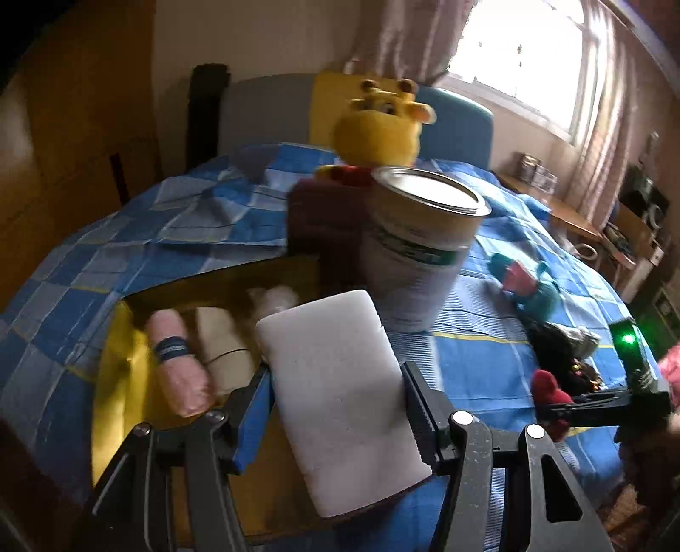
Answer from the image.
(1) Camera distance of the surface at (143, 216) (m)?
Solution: about 0.523 m
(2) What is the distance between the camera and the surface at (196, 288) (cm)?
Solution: about 29.1 cm
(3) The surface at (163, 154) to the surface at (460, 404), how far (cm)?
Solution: about 161.0 cm
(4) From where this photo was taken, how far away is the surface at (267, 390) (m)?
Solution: about 0.103 m
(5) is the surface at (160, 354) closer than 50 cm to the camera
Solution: yep
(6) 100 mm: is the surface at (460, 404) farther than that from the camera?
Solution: yep
